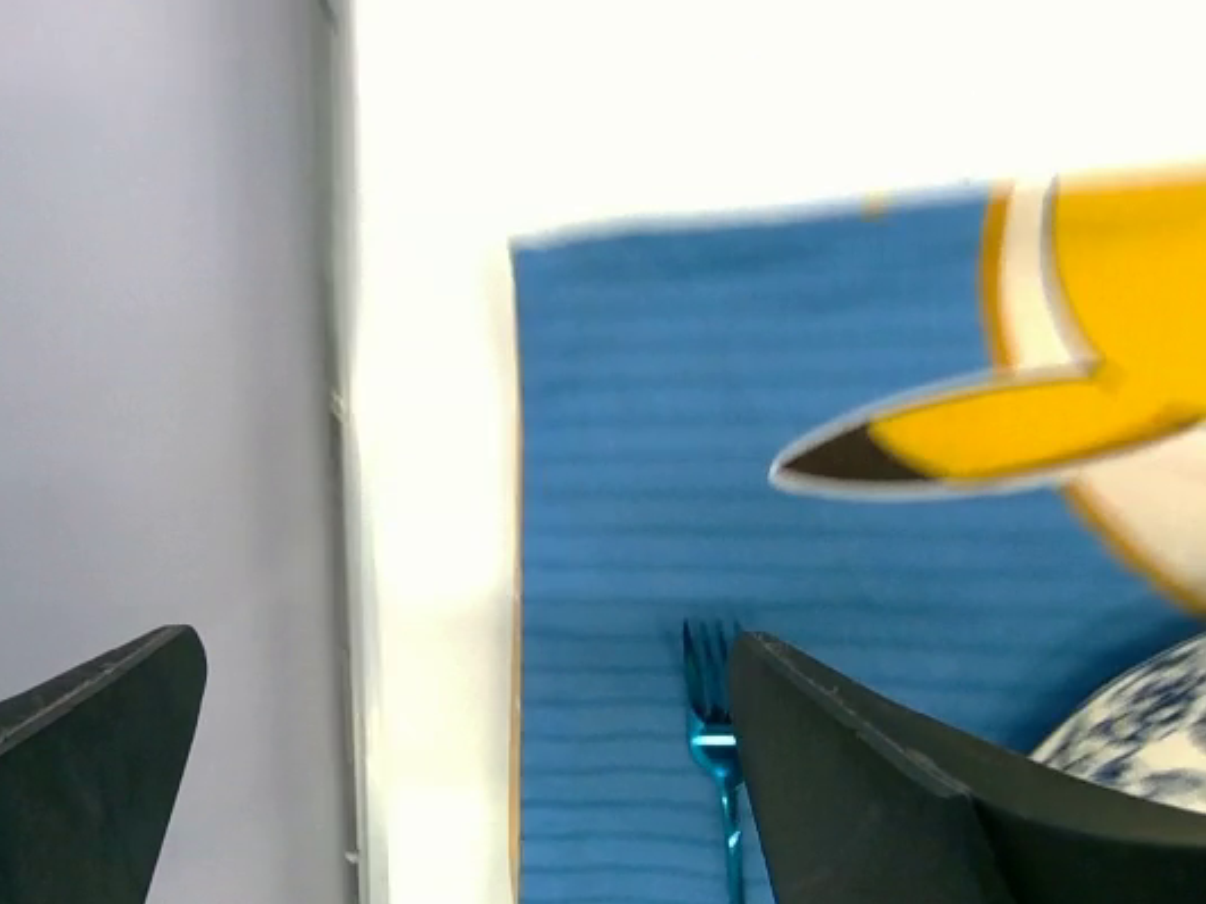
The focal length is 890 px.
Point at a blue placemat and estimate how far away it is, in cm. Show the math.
Pixel: (684, 350)
Endpoints: (524, 638), (1178, 636)
Apparent size = sqrt((1178 - 524)^2 + (638 - 636)^2) = 654 px
True size: about 18.7 cm
Distance from the camera = focal length * true size / apparent size = 890 * 18.7 / 654 = 25.4 cm
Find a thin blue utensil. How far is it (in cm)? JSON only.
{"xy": [705, 639], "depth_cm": 28.1}
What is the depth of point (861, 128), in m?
0.26
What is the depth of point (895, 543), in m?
0.26
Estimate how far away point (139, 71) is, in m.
0.27
